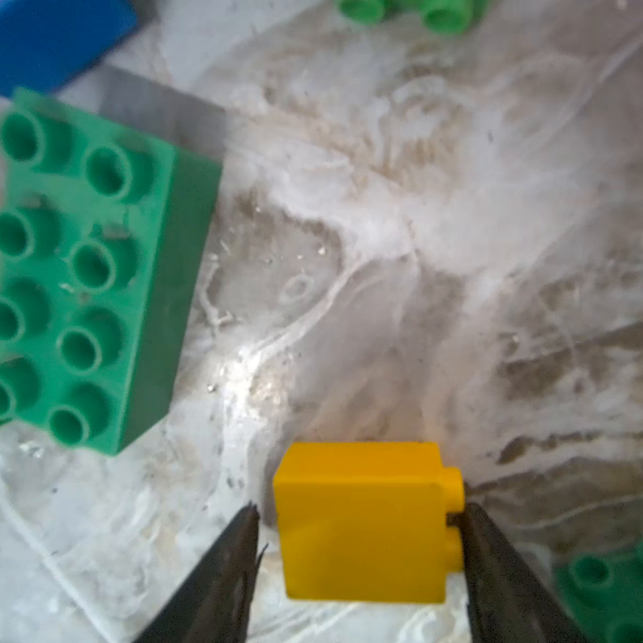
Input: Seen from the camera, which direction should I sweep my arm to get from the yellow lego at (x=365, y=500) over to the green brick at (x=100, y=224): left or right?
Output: left
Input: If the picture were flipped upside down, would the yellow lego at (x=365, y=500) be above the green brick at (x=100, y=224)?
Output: yes
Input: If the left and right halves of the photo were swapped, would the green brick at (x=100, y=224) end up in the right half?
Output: yes
